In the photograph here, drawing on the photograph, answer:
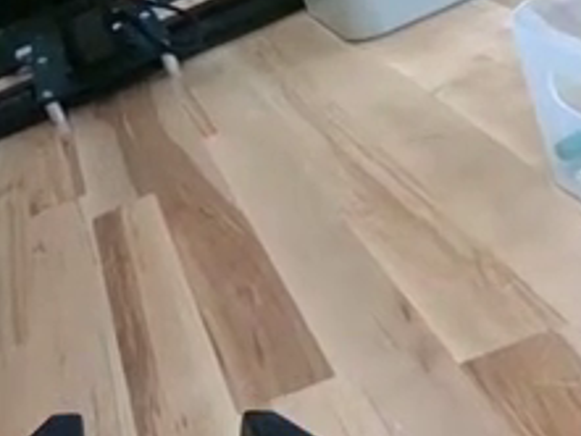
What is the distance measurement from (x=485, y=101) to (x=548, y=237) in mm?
147

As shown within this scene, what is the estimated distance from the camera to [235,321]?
416 millimetres

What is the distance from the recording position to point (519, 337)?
0.360m

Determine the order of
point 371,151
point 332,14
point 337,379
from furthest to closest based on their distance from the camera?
point 332,14 > point 371,151 > point 337,379

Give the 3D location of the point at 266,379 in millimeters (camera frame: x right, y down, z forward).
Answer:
(-11, 71, 374)

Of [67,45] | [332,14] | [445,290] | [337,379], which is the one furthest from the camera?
[67,45]

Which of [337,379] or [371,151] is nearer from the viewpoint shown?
[337,379]

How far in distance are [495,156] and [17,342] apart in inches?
10.69

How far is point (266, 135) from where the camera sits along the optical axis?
0.581 meters

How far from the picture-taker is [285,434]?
0.098 m

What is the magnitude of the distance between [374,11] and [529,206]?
263 mm

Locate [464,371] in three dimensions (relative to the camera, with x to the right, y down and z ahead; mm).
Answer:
(65, 61, 352)

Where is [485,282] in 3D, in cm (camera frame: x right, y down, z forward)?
(8.1, 2.9, 39.4)

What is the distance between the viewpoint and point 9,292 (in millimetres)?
500

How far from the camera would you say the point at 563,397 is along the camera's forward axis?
12.92 inches

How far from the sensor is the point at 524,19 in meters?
0.423

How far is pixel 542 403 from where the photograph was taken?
0.328 metres

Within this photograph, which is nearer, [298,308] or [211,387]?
[211,387]

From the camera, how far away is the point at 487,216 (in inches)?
17.16

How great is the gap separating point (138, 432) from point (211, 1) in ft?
1.727

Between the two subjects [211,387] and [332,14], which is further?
[332,14]

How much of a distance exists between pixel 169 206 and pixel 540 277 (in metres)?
0.232

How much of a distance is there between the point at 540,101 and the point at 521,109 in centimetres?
8.5
